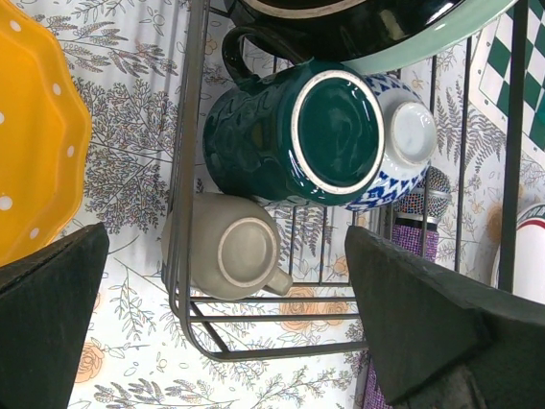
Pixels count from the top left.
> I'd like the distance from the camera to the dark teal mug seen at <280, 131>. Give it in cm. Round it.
21 cm
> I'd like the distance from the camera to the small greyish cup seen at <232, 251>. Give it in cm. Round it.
23 cm
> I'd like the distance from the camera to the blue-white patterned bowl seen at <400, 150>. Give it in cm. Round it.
30 cm
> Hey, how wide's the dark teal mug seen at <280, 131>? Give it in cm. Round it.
11 cm
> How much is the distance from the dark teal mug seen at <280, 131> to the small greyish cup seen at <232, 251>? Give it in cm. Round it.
7 cm
